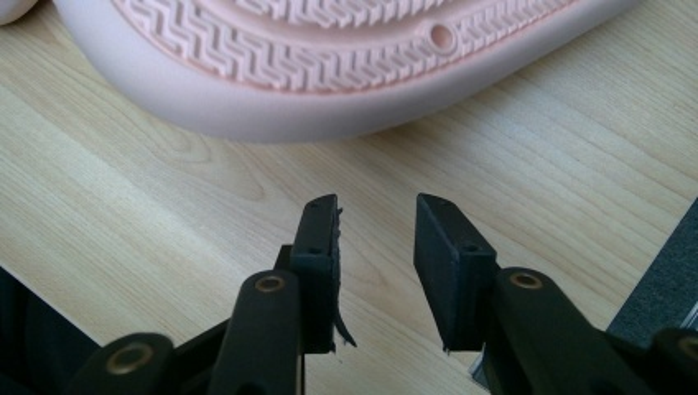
Is the point at x=290, y=328 nearer to the camera than the pale wooden table at x=124, y=206, or the other way round?
A: the point at x=290, y=328 B: the pale wooden table at x=124, y=206
Answer:
A
Is the point at x=362, y=367 nearer to the camera than the pink slipper at x=330, y=58, or the other way round?
A: the pink slipper at x=330, y=58 B: the point at x=362, y=367
Answer:
A
Is the point at x=84, y=155 nearer to the camera than the point at x=481, y=58, or the other way round?
A: the point at x=84, y=155 B: the point at x=481, y=58
Answer:
B
Is the point at x=443, y=186 nearer to the camera than the point at x=259, y=18, or the other way round?
A: the point at x=443, y=186 B: the point at x=259, y=18
Answer:
B
